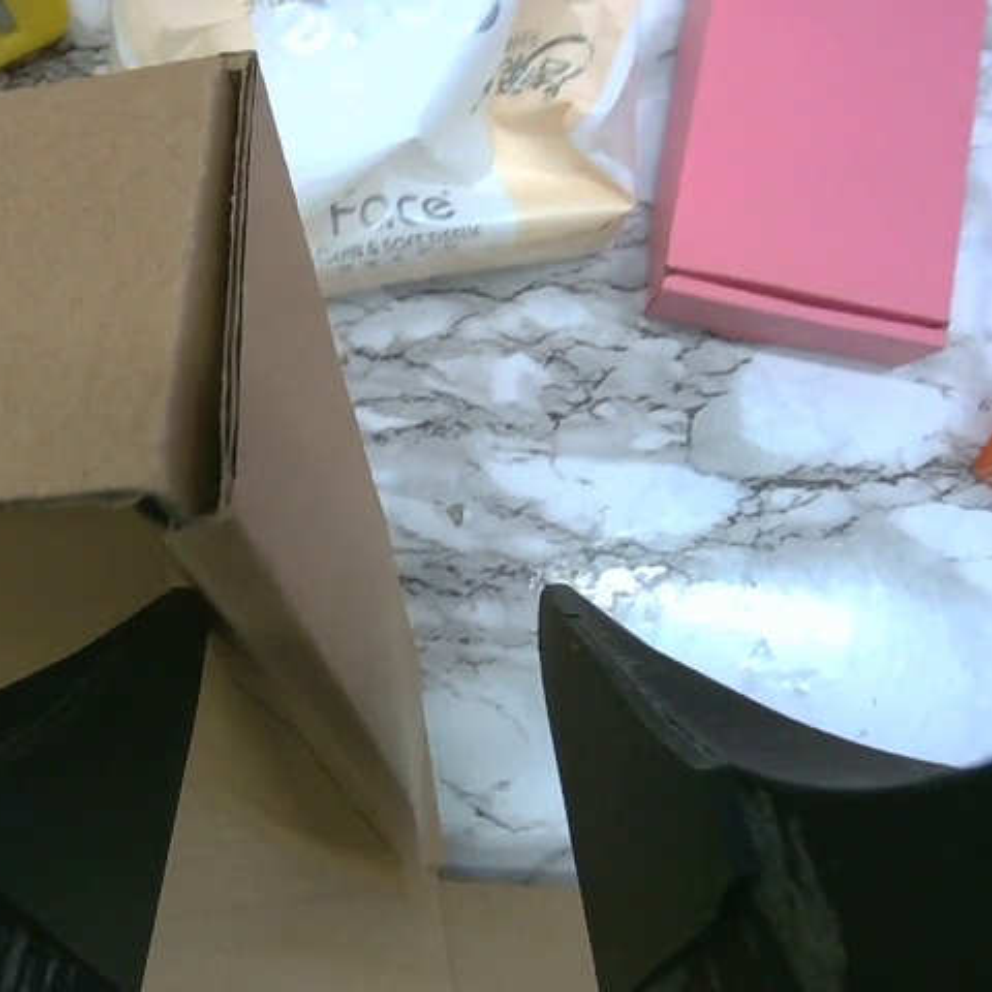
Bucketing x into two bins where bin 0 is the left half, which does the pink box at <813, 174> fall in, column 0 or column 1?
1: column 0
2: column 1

2

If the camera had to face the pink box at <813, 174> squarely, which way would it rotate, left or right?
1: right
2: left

1

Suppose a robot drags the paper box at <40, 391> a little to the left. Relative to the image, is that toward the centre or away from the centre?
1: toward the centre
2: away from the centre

2

